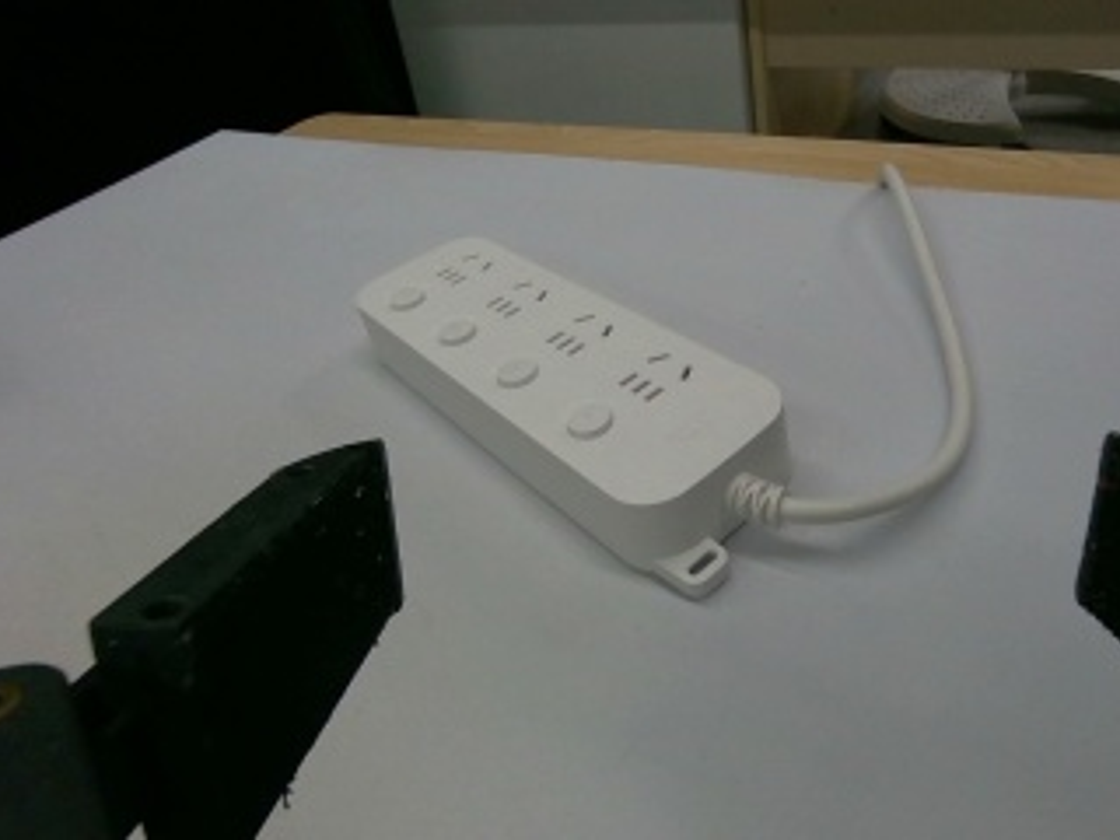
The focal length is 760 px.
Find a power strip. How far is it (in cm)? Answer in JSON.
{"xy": [624, 418], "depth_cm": 24.5}
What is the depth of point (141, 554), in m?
0.275
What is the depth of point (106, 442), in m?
0.332
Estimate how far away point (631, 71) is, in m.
1.480
